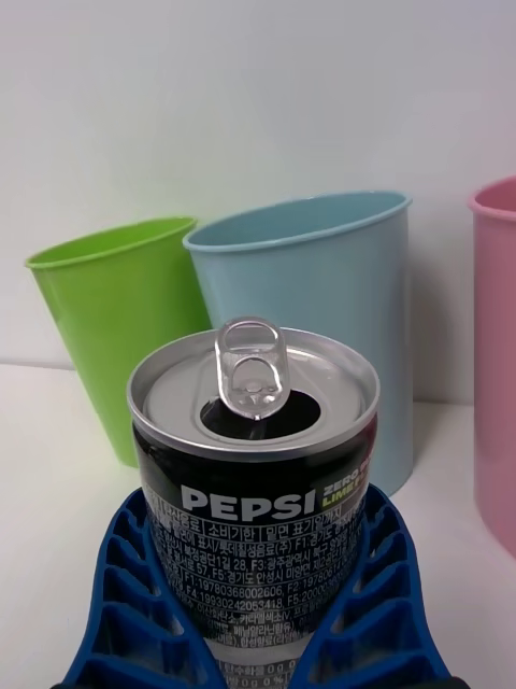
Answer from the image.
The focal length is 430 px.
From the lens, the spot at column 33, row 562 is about 352 mm away.
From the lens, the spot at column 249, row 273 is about 258 mm away.
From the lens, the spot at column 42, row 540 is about 373 mm away.
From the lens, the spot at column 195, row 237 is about 335 mm away.
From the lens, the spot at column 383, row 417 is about 309 mm away.
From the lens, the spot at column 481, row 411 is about 266 mm away.
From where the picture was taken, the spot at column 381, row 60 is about 325 mm away.
